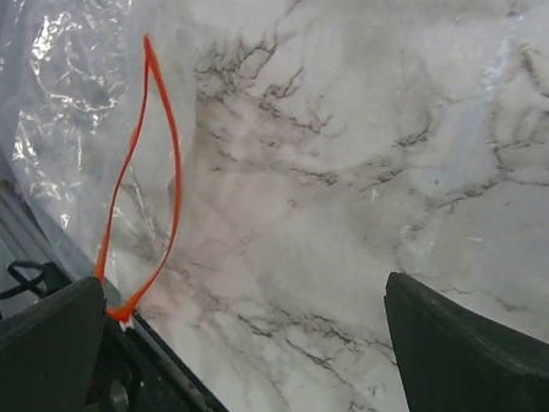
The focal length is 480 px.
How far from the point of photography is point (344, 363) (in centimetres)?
24.1

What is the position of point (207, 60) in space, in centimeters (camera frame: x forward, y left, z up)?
(30.6, 4.2, 9.2)

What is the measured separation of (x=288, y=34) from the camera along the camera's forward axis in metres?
0.258

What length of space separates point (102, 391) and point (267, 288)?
0.826 ft

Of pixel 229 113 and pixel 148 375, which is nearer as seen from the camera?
pixel 229 113

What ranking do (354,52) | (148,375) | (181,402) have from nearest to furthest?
(354,52) → (181,402) → (148,375)

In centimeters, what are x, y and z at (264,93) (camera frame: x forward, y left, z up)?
(27.3, 0.6, 6.3)

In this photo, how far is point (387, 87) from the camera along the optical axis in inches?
8.58

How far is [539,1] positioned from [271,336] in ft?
0.674

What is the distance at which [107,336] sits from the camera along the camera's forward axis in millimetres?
422

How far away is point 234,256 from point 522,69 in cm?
18.5

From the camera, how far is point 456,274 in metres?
0.199

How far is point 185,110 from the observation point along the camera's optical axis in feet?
1.071

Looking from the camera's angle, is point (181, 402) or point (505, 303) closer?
point (505, 303)

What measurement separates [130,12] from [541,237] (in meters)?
0.326

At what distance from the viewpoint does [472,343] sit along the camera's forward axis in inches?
3.50

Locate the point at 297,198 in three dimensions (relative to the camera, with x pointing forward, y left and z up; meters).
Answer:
(0.259, -0.012, 0.004)

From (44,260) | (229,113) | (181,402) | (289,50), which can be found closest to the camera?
(289,50)

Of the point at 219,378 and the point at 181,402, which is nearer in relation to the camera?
the point at 219,378

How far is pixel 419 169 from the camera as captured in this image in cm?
20.9

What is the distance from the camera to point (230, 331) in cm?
30.4

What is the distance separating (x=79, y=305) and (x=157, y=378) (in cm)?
27.7

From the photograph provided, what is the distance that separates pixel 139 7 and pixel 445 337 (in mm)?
344
